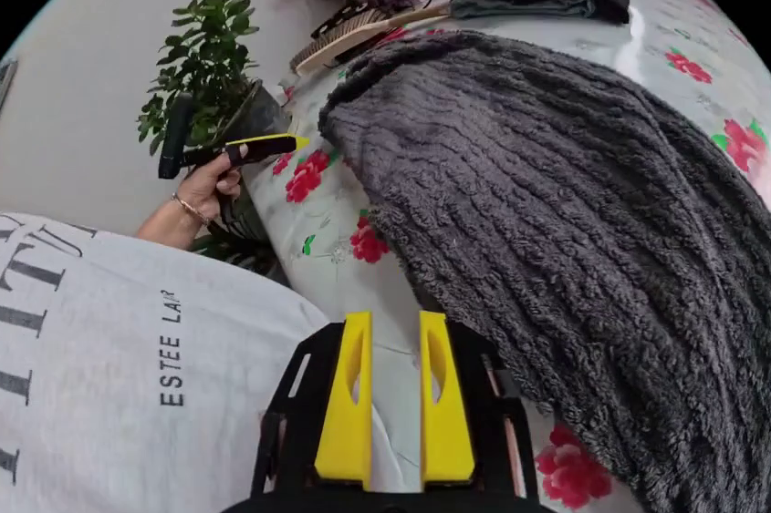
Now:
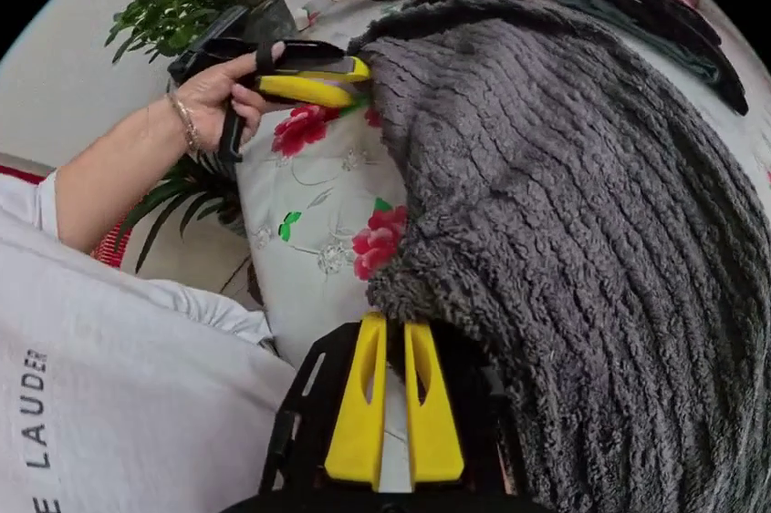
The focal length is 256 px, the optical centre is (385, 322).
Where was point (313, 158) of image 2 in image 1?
[314, 198]
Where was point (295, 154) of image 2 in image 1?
[303, 199]
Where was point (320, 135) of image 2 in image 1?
[317, 181]
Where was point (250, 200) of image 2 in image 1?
[278, 238]
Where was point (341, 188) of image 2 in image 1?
[337, 212]
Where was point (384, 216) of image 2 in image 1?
[366, 217]
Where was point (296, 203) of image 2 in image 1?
[310, 230]
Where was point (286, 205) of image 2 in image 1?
[304, 232]
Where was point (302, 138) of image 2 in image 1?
[305, 188]
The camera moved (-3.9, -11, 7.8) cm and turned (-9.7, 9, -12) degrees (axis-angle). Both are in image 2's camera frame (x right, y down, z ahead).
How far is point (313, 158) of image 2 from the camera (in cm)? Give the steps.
Match in image 1: (314, 198)
Lens distortion: too large to triangulate
Depth: about 28.3 cm
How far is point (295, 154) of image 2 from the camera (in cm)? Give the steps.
Match in image 1: (303, 199)
Lens distortion: too large to triangulate
Depth: about 29.8 cm
